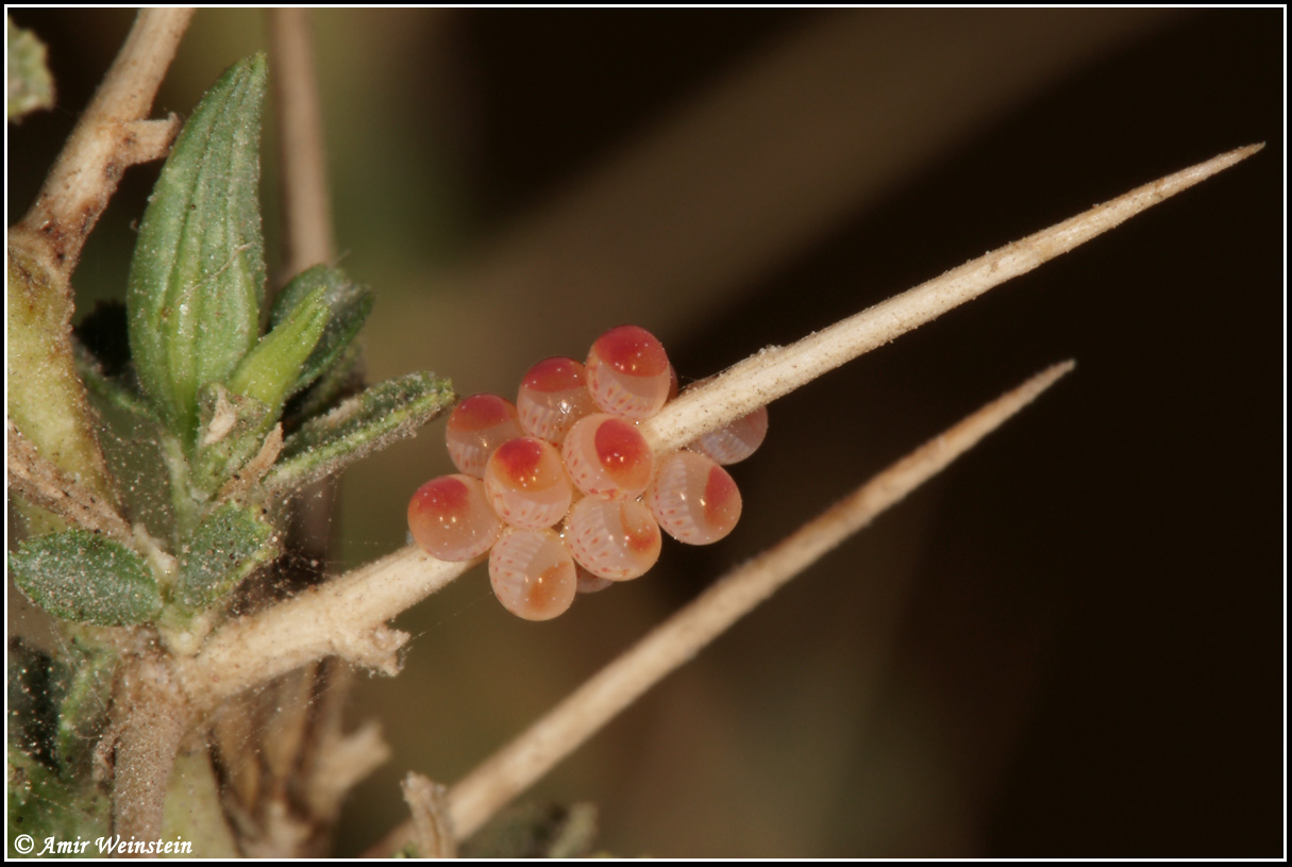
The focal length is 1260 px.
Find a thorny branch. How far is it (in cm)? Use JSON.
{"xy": [677, 423], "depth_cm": 1.3}
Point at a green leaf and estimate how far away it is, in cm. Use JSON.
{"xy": [203, 252], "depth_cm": 1.3}
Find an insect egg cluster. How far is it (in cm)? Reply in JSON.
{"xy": [576, 479], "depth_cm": 1.3}
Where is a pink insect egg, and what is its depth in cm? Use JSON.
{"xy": [613, 537], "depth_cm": 1.3}
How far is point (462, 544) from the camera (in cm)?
1.3
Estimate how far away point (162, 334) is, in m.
0.01
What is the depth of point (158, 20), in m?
0.01
